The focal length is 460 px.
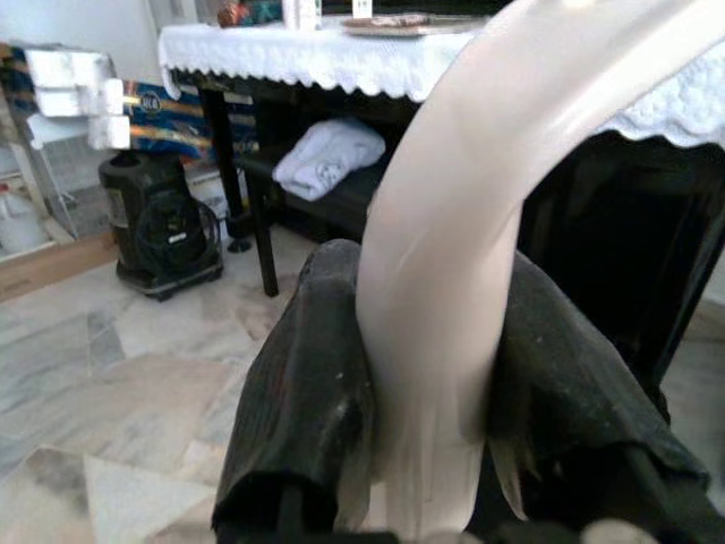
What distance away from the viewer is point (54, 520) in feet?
2.745

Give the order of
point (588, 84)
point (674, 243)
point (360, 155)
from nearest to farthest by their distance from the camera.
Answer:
1. point (588, 84)
2. point (674, 243)
3. point (360, 155)

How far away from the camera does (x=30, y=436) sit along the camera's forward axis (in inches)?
38.55

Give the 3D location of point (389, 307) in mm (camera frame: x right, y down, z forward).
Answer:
(3, 6, 60)

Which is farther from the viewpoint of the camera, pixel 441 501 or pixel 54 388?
pixel 54 388

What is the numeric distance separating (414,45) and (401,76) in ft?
0.182

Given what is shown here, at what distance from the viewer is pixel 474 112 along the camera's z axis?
73mm

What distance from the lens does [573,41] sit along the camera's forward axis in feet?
0.222

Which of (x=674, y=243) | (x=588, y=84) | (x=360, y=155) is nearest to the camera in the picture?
(x=588, y=84)

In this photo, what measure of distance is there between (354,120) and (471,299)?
1039 millimetres

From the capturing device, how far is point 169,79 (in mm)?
1329

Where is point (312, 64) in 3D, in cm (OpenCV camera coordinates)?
(-10.8, -41.5, 95.8)

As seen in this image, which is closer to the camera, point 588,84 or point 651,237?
point 588,84

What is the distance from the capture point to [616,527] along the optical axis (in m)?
0.071

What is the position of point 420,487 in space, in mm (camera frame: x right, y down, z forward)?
(9, 37, 75)

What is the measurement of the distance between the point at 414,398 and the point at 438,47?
816 mm

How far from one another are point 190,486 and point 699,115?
3.354ft

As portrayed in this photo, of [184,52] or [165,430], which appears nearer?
[165,430]

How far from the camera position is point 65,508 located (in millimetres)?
853

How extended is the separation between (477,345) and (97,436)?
44.99 inches

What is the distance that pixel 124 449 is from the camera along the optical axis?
952mm

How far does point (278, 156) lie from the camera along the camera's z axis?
1132mm
